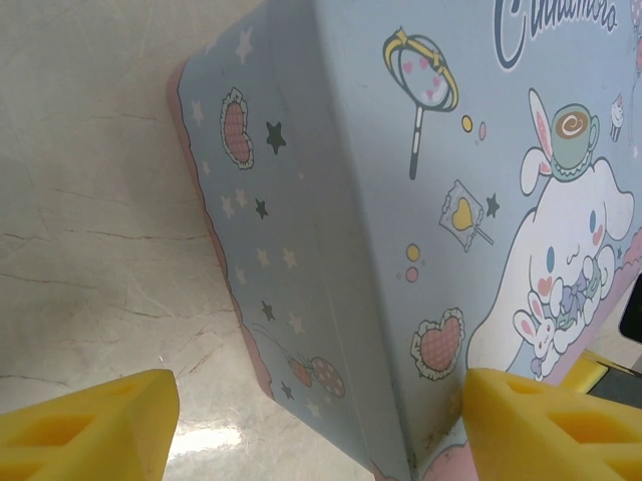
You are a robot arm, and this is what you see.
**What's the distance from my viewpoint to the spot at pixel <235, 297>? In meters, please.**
~0.129 m

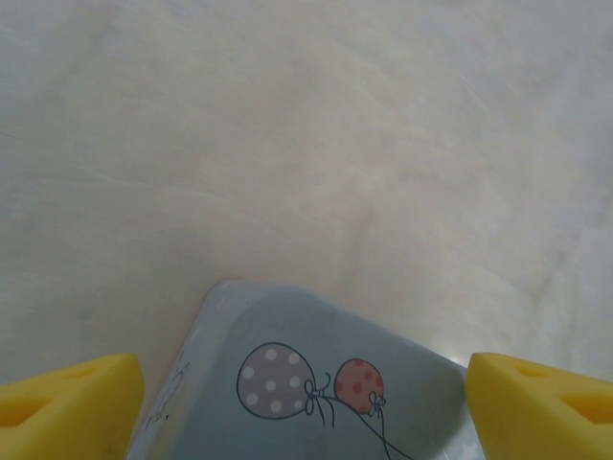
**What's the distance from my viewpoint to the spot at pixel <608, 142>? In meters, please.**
~0.230 m

